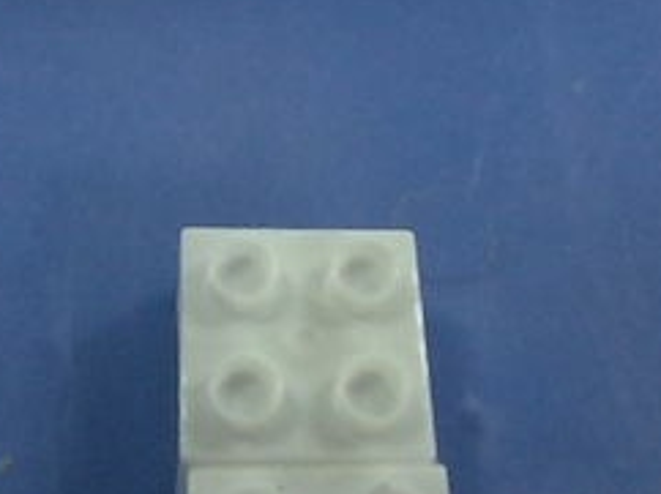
**Can the hand, opened 6 centimeters, get around the block at <304, 353>?**
Yes

**So how far away from us is the block at <304, 353> in this picture? (Unit: centimeters) Just the number.**
16.3

